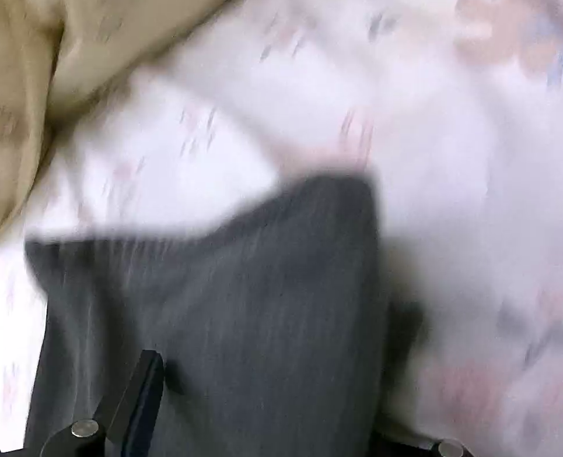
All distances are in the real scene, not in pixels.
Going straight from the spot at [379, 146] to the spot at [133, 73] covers 24.6 centimeters.
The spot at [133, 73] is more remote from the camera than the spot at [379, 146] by 14.9 centimeters.
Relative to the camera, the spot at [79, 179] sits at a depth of 27.7 centimeters.
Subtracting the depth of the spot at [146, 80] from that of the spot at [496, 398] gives -17.6 centimeters.
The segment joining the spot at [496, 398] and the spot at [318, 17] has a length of 18.9 centimeters.
